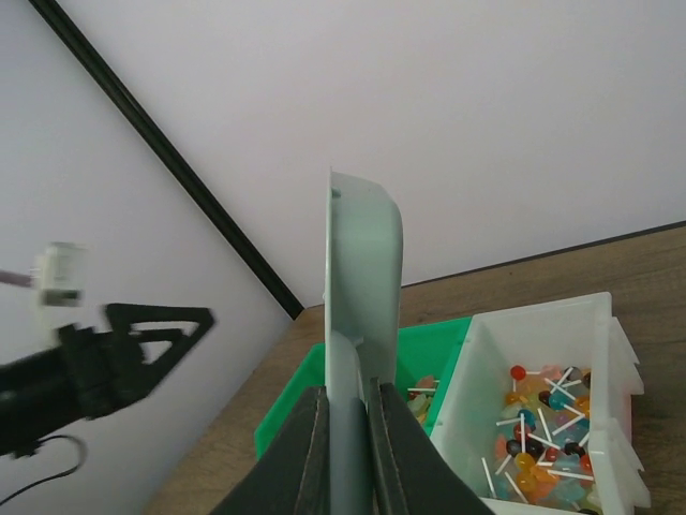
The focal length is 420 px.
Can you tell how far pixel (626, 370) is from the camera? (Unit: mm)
312 mm.

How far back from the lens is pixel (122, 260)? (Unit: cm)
77.9 cm.

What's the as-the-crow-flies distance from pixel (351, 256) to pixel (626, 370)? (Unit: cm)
29.8 cm.

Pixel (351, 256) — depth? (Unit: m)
0.121 m.

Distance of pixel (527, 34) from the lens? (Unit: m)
0.448 m.

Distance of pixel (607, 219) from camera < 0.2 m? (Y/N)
N.

